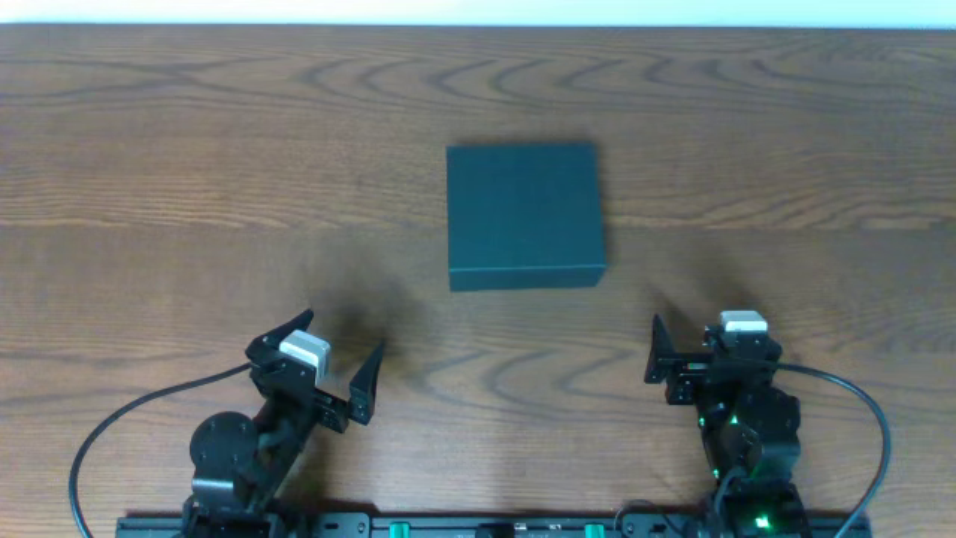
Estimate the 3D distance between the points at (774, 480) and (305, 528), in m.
0.476
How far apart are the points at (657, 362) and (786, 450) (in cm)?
17.3
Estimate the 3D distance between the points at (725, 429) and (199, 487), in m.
0.479
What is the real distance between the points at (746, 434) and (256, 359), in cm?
49.1
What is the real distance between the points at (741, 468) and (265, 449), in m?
0.449
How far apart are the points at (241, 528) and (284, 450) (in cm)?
7.7
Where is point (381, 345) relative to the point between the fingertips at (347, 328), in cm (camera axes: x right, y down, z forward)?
4.1, 1.8, -1.9
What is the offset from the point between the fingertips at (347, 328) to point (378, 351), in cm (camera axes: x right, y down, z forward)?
3.8, 2.3, -2.7
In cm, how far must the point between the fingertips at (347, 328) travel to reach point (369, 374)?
7.6
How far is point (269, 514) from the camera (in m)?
0.624
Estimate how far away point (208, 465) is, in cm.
56.7
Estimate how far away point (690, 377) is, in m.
0.735
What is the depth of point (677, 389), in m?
0.753
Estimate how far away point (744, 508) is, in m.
0.641
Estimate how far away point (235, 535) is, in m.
0.608
